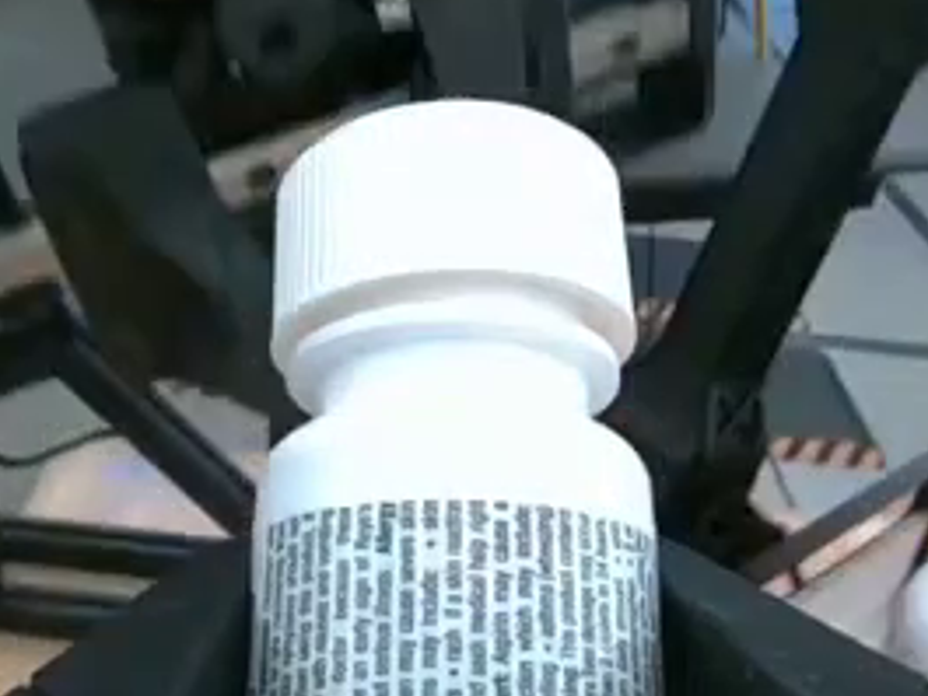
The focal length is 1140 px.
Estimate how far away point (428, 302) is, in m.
0.091
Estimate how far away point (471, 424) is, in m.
0.087
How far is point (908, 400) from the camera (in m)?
2.487
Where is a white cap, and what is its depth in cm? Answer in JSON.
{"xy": [449, 187], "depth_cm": 9.2}
